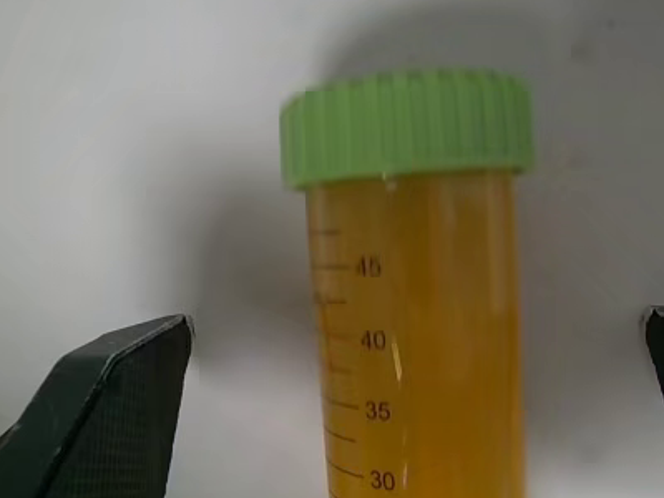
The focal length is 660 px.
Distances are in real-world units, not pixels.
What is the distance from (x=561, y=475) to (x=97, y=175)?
0.092 metres

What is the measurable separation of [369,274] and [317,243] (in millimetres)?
10

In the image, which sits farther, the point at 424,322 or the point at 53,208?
the point at 53,208

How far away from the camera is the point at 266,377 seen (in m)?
0.110

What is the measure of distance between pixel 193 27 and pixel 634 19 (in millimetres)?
70

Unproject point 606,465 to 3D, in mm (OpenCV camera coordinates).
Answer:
(44, 35, 102)

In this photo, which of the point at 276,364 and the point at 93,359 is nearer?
the point at 93,359

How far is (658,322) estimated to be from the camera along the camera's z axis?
0.096 meters

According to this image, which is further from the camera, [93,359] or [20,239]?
[20,239]

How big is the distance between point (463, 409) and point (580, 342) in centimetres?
2.8

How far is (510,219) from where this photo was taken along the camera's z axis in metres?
0.091

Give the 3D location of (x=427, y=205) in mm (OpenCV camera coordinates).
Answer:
(12, -6, 83)

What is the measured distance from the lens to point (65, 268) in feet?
0.372

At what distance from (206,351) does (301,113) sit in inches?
1.81

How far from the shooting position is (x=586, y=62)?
0.103 meters

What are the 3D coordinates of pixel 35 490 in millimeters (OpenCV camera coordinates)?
(-26, 21, 57)

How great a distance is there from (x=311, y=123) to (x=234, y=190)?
2.8 cm

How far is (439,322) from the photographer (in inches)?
3.32

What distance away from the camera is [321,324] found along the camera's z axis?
0.307ft

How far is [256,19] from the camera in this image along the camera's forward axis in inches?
4.22

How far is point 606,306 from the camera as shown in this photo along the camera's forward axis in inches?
4.04
